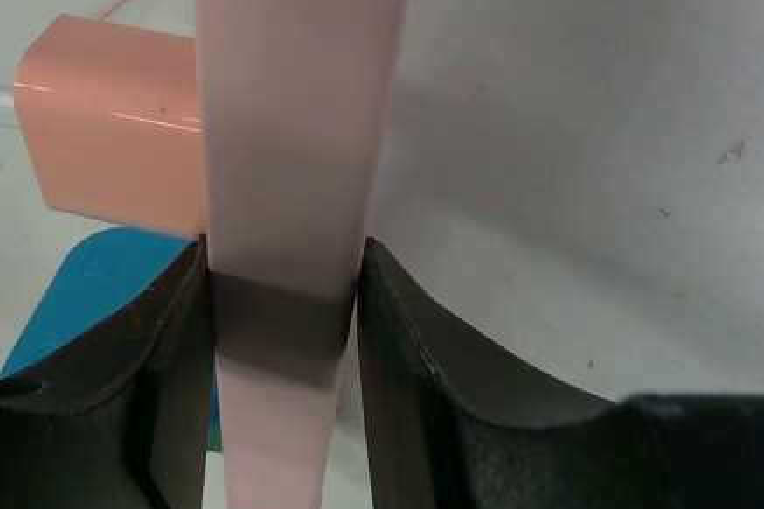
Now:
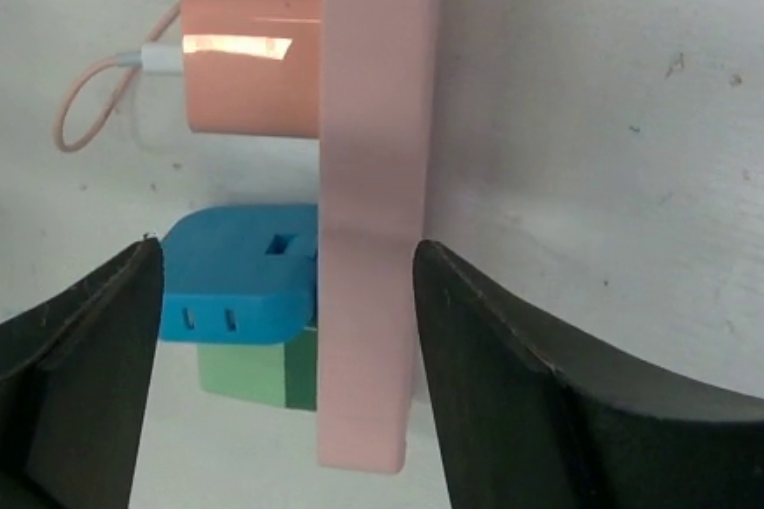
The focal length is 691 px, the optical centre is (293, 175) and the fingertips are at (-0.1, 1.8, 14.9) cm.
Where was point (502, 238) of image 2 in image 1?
[492, 289]
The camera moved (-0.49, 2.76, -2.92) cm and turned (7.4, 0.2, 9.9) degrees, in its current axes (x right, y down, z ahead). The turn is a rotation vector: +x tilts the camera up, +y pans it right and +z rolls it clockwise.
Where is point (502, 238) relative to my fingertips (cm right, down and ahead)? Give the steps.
Same point in image 1: (492, 289)
Lens distortion: small
With the camera's turn undone = (492, 289) rotated by (-7.4, -0.2, -9.9) degrees = (520, 345)
Parallax in y = 345 - 238 = 107 px
Pixels from centre = 345 - 175 = 170 px
Depth = (focal length * move down - pixels from centre * move ahead) / parallax = (691 * 2.76 - 170 * (-2.92)) / 107 = (1907.16 - (-496.4)) / 107 = 2403.56 / 107 = 22.5 cm
Right of the camera = (x - centre x) * depth / focal length = (502 - 293) * 22.5 / 691 = 6.8 cm
Down from the camera = (y - centre y) * depth / focal length = (238 - 175) * 22.5 / 691 = 2.1 cm
From the fingertips = (right, down, depth) - fingertips = (6.8, 2.1, 22.5) - (-0.1, 1.8, 14.9) = (6.9, 0.3, 7.6) cm
Between the fingers? no
